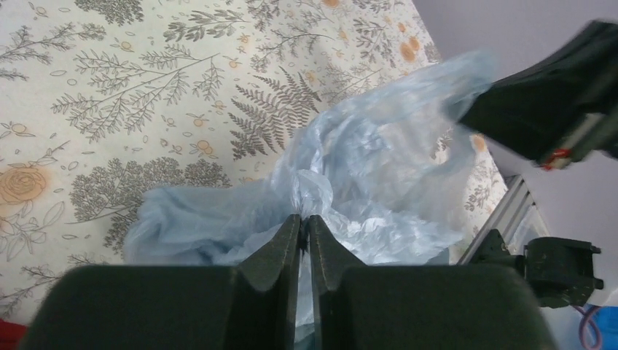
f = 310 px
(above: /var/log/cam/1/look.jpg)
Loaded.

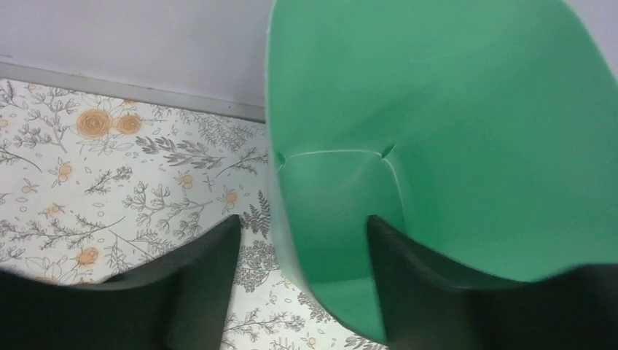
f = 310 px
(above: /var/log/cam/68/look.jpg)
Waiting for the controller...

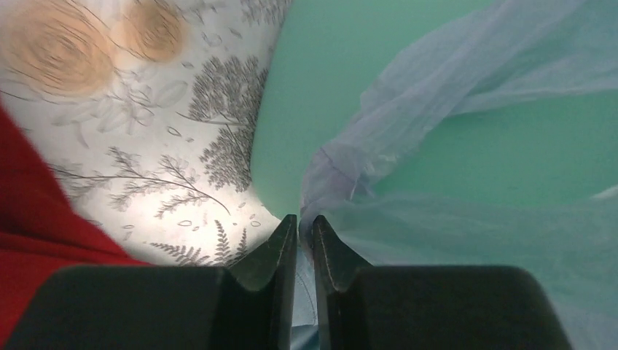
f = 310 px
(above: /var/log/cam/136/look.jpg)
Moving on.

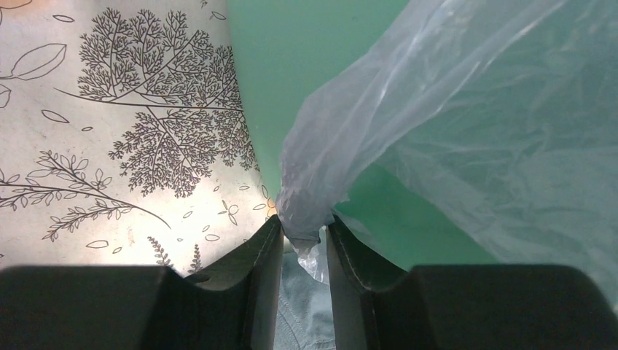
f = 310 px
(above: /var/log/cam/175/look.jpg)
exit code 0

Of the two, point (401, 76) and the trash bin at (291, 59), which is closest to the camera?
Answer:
point (401, 76)
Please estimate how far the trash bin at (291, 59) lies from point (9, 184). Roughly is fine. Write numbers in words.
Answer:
five inches
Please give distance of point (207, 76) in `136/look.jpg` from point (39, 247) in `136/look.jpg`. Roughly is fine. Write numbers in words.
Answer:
five inches
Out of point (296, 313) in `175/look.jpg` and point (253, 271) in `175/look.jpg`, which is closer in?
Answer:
point (253, 271) in `175/look.jpg`
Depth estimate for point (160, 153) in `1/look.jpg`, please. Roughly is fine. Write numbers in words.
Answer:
eleven inches
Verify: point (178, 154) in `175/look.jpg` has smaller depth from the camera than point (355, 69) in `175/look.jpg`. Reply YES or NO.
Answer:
NO
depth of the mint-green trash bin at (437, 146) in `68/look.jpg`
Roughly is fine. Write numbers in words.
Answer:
thirteen inches
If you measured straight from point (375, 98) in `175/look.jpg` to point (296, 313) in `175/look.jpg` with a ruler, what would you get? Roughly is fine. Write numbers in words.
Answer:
six inches
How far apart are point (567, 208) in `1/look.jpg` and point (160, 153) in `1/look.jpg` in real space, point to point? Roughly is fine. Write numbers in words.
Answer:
thirty-two inches
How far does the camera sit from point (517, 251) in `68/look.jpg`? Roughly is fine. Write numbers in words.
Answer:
ten inches
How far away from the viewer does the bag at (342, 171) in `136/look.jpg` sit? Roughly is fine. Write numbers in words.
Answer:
six inches
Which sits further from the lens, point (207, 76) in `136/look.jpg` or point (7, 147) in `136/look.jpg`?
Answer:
point (207, 76) in `136/look.jpg`
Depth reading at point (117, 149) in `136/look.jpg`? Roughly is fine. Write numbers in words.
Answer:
six inches
